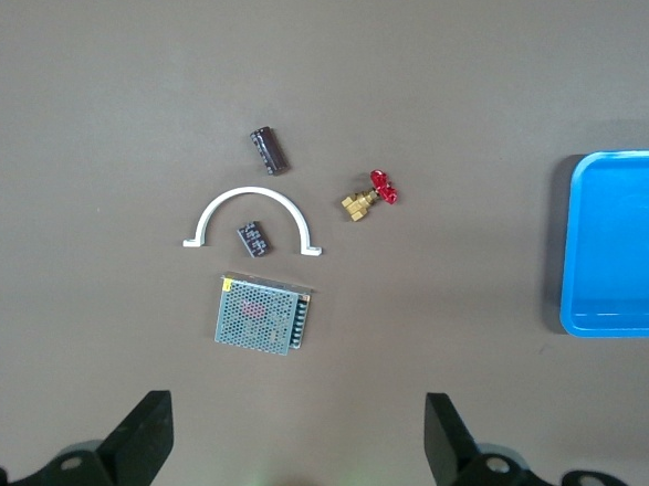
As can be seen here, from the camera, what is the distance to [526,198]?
0.614 m

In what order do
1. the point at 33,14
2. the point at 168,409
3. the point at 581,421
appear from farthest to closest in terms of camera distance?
1. the point at 581,421
2. the point at 33,14
3. the point at 168,409

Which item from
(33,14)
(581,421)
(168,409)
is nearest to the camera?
(168,409)

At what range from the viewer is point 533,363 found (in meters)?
0.653

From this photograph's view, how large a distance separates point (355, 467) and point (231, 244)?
418 millimetres

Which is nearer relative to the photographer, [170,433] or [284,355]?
[170,433]

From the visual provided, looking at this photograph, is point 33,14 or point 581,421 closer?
point 33,14

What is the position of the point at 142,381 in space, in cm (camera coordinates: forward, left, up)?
(68.2, 29.4, -22.4)

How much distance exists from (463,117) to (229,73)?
1.089ft

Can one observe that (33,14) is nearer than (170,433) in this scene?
No

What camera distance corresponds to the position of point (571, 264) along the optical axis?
0.592m

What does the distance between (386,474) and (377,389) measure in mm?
154

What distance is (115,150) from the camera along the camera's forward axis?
2.048 ft

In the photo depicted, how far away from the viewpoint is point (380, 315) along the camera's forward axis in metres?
0.649

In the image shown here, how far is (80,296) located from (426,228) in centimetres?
54.1

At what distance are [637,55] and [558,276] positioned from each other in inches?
12.40

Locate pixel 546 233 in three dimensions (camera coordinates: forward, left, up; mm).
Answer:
(620, -324, 13)

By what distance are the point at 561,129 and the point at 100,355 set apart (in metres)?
0.772

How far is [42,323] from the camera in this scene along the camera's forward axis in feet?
2.205

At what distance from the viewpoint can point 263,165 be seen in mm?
620

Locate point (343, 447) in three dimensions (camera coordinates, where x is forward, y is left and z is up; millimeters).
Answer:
(688, -31, -335)

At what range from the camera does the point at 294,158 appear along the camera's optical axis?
2.023ft

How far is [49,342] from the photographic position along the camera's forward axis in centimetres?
67.7
